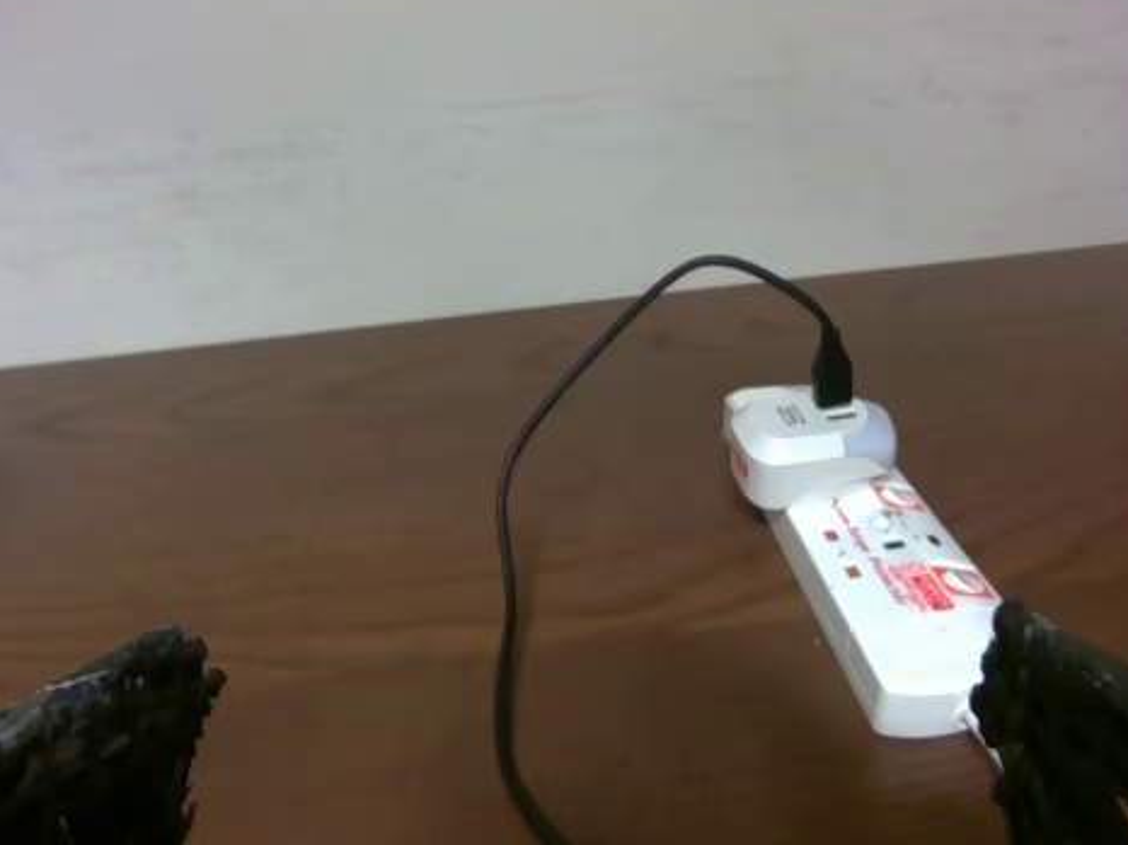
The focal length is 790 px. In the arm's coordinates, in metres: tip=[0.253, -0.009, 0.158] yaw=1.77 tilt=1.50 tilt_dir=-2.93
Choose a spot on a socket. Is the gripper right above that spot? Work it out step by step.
Socket: pixel (896, 608)
Where the gripper would land: below the image
Gap right in the image ≈ 0.104 m
Gap up in the image ≈ 0.148 m
Image right, in the arm's axes = (cos(yaw), sin(yaw)) = (cos(1.77), sin(1.77)) = (-0.198, 0.980)
Image up, in the arm's axes = (-sin(yaw), cos(yaw)) = (-0.980, -0.198)
Move = gap right × image right + gap up × image up = 0.104 × (-0.198, 0.980) + 0.148 × (-0.980, -0.198) = (-0.166, 0.073) m
Target = tip + move = (0.253, -0.009) + (-0.166, 0.073) = (0.087, 0.064) m
Distance to move = √((-0.166)² + 0.073²) = 0.181 m
Lined up (within 0.02 m)? 0.181 ≥ 0.02, so no
